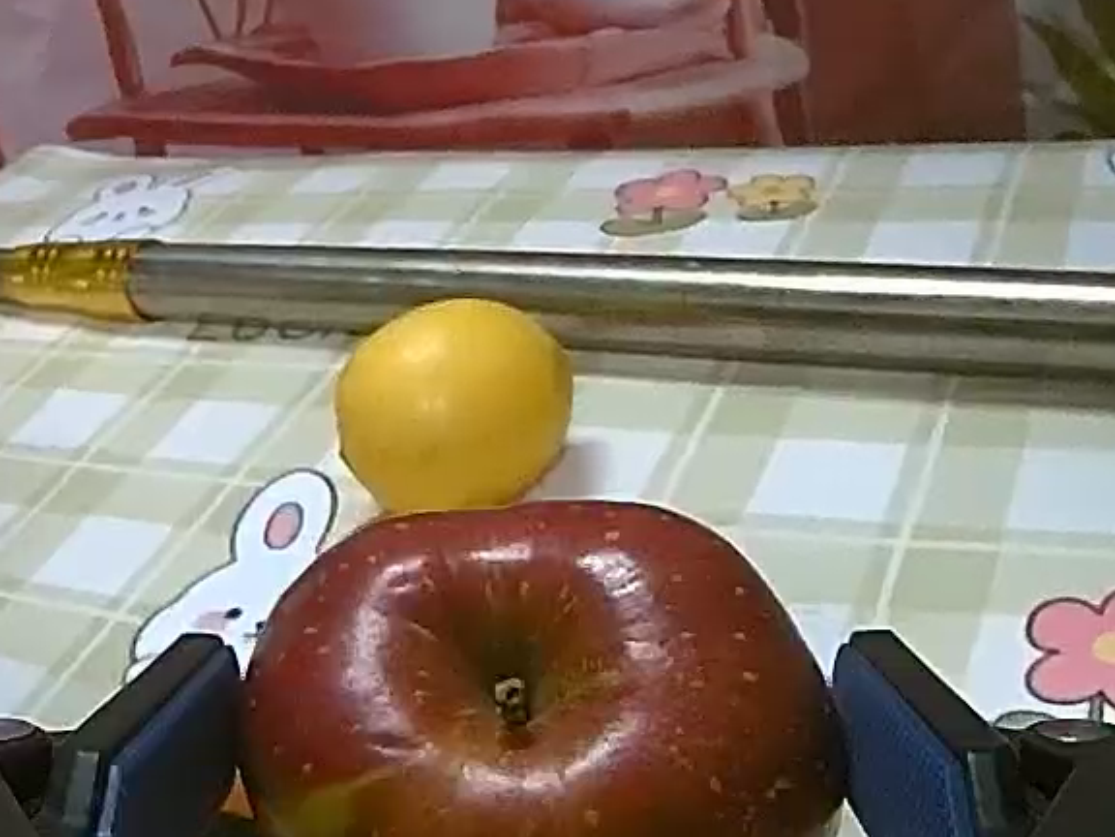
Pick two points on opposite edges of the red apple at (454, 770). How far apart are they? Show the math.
Physical size ≈ 5.4 cm
Edge pixels: (244, 770), (839, 770)
Apparent size = 839 - 244 = 595 px
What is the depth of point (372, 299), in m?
0.472
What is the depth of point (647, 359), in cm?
43.1
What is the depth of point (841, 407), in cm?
38.8
